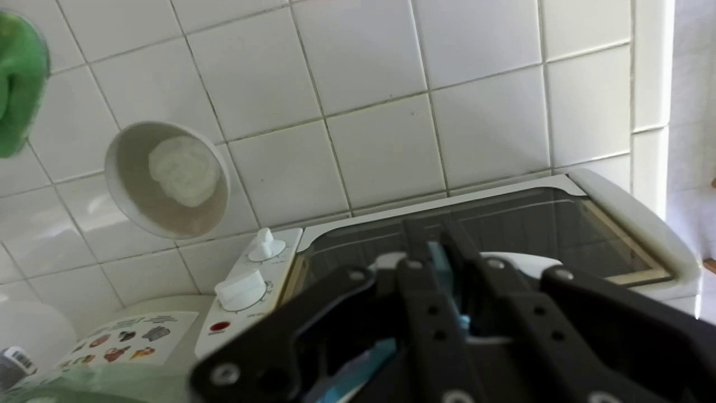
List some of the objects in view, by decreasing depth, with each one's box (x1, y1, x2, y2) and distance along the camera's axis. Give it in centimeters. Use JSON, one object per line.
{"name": "white bowl", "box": [105, 121, 230, 240], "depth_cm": 42.7}
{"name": "green cloth", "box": [0, 12, 49, 158], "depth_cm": 41.5}

